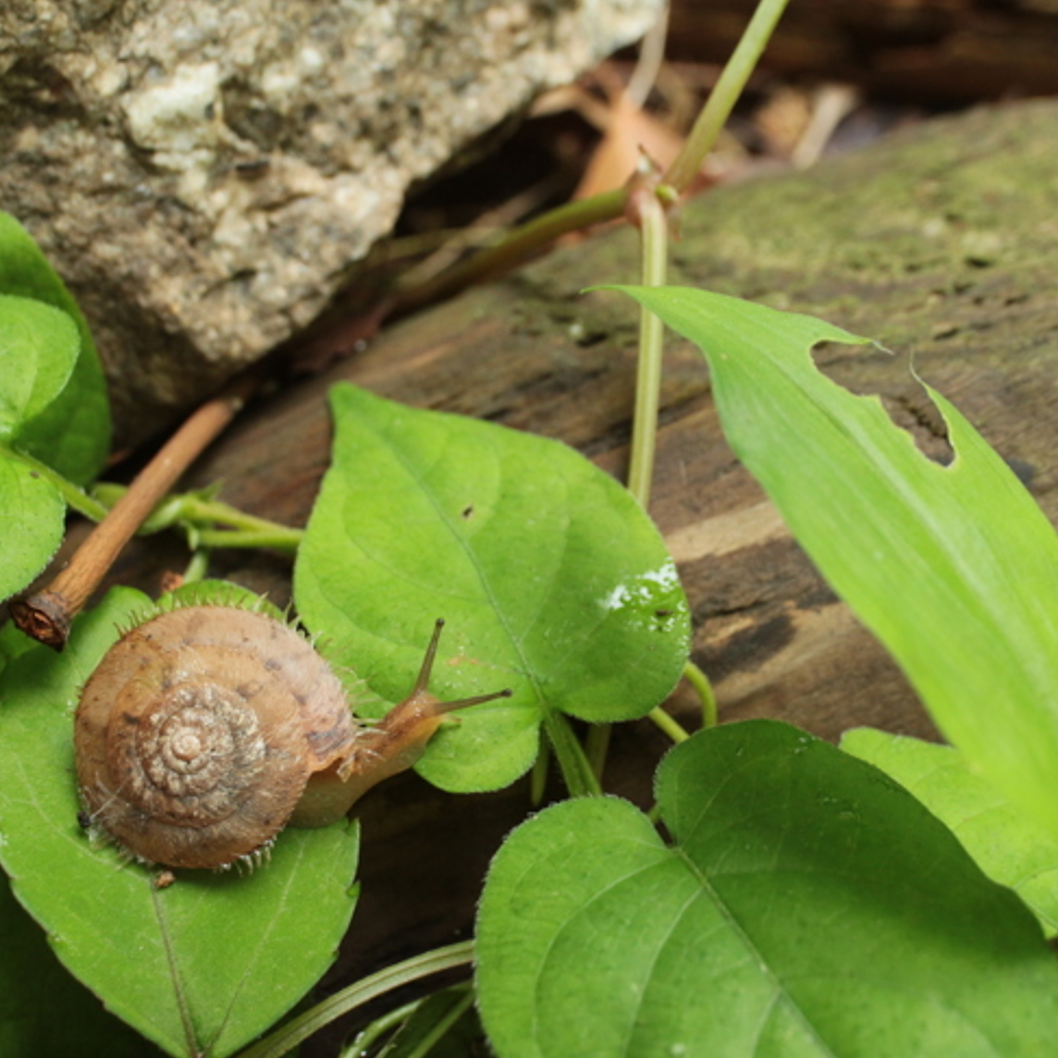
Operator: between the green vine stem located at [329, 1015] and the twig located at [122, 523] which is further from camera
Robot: The twig is the farther one.
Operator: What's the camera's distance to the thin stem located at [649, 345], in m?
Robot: 0.16 metres from the camera.
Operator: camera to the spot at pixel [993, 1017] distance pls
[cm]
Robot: It's about 11 centimetres away.
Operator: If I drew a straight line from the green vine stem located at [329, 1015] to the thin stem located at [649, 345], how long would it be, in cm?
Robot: Somewhere around 7 centimetres.
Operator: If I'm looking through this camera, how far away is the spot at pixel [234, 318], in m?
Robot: I'd say 0.17 metres.
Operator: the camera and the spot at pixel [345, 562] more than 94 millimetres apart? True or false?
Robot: True.
